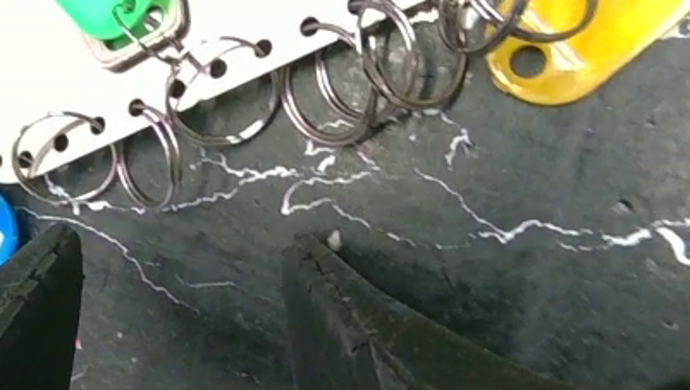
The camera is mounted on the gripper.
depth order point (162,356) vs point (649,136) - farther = point (162,356)
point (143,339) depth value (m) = 0.163
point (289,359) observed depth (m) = 0.157
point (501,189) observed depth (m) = 0.146
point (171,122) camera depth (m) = 0.150
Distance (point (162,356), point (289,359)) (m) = 0.029
